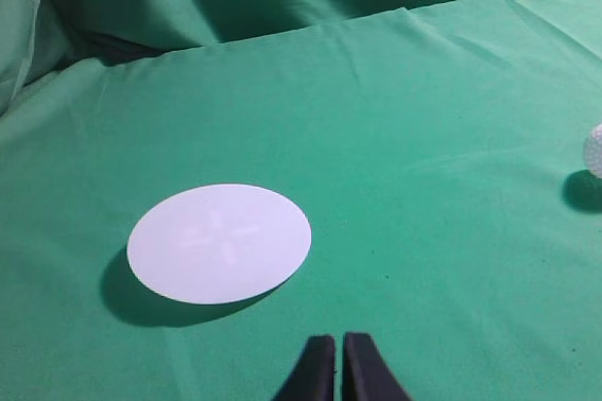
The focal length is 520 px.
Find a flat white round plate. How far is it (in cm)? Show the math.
Pixel: (220, 241)
Opposite edges: (126, 251), (311, 237)
Apparent size = √((311 - 126)² + (251 - 237)²) = 186 px
Actual size ≈ 12.0 cm
Distance = focal length × actual size / apparent size = 520 × 12.0 / 186 = 33.5 cm
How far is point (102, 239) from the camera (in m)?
0.377
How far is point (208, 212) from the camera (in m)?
0.369
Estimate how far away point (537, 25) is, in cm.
58.2
